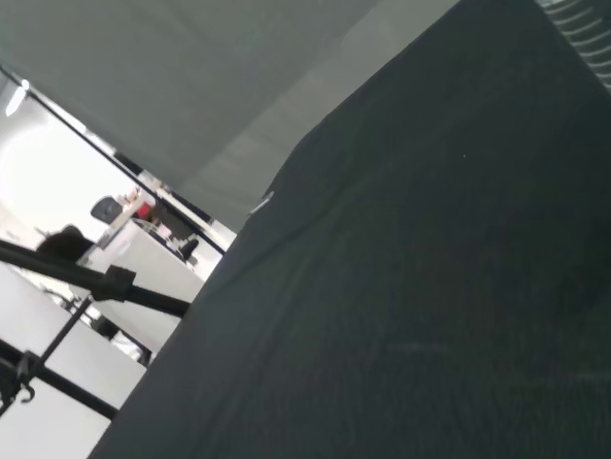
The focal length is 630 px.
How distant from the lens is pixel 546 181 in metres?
0.273

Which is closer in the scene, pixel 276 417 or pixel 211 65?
pixel 276 417

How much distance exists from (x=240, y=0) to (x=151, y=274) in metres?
1.433

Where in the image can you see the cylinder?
(599,43)

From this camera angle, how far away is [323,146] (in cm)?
71.5

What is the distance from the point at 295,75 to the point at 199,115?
0.301 metres

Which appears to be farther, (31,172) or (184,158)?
(31,172)

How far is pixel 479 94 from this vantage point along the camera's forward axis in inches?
16.59

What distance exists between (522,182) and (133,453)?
1.093 feet

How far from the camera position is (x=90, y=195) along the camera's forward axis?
20.401 feet

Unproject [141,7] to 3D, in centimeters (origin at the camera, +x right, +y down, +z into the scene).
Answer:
(-36.5, -49.5, 142.1)

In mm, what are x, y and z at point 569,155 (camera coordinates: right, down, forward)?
(114, -32, 274)

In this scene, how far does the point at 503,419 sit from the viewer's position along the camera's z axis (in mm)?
194

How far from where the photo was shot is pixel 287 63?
4.775ft

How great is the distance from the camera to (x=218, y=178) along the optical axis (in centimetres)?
180.2

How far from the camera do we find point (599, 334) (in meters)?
0.188

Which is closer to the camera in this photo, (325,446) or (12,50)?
(325,446)
